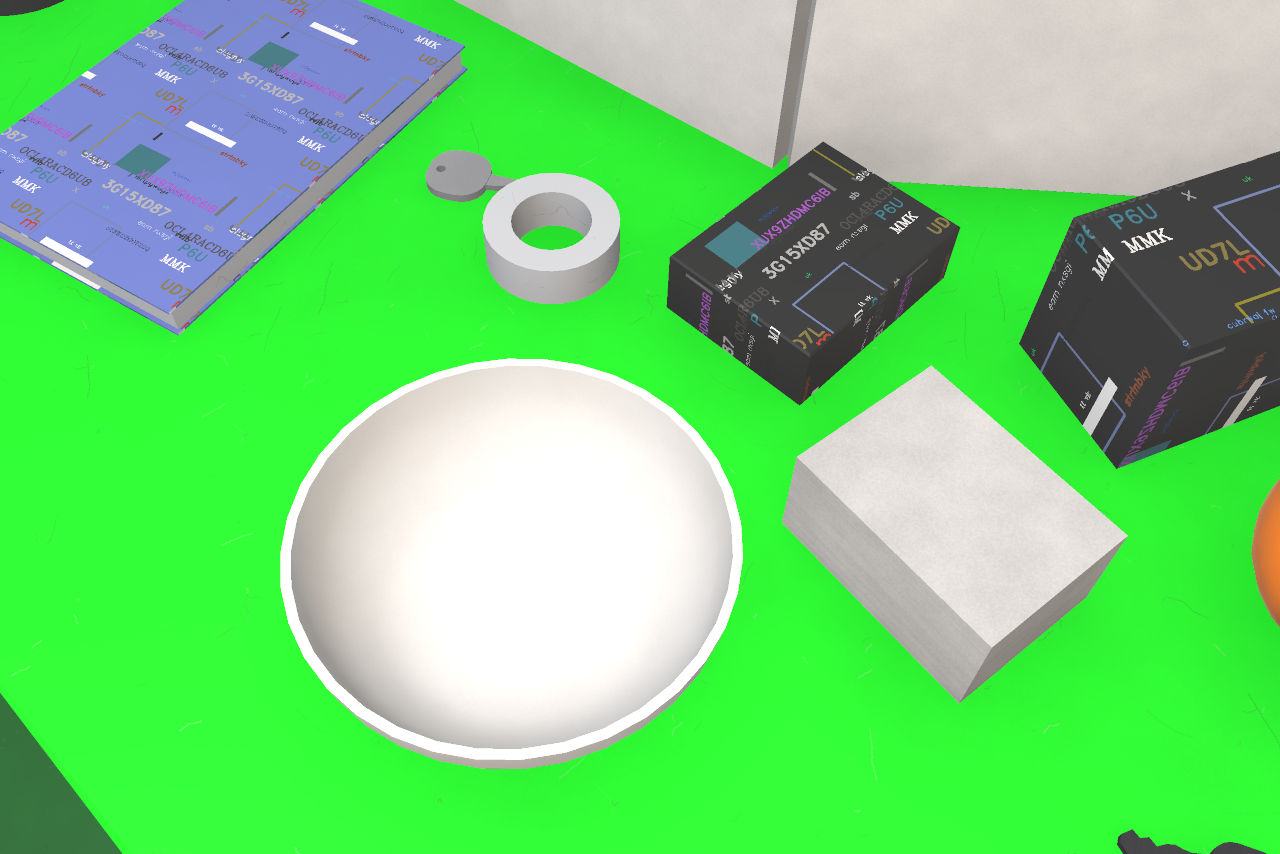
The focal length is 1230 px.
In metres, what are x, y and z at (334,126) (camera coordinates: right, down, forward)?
(-0.130, -0.128, 0.525)

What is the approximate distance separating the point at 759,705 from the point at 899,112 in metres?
0.250

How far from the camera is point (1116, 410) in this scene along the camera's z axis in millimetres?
436

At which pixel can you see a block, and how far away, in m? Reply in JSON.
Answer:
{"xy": [947, 530], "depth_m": 0.383}

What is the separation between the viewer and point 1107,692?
39.7 cm

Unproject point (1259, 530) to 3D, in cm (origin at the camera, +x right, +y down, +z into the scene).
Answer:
(19.8, 3.3, 39.3)

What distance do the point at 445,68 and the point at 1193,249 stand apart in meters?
0.324

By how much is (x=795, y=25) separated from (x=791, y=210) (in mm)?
72

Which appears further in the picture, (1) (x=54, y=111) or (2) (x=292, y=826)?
(1) (x=54, y=111)

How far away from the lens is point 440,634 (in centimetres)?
39.9

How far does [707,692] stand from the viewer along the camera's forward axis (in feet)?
1.292

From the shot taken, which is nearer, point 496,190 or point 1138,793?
point 1138,793

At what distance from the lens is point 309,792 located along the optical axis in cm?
37.2

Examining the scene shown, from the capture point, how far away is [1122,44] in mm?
466

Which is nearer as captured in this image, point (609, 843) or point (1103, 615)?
point (609, 843)

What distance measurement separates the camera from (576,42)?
0.563m

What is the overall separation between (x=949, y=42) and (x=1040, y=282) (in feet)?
0.339

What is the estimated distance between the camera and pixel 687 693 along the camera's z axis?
1.291 ft
